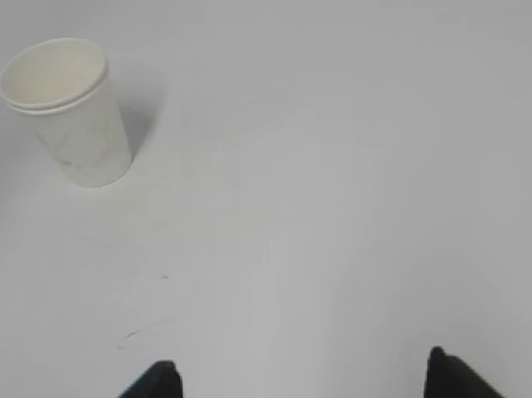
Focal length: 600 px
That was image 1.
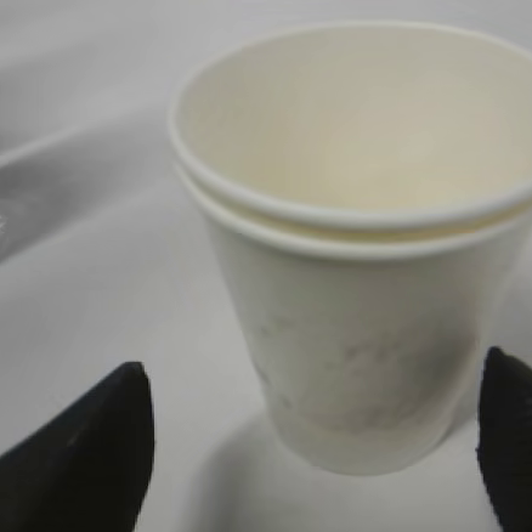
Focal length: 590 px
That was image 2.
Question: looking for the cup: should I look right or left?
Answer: Right.

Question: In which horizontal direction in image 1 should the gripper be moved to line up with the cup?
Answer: Left.

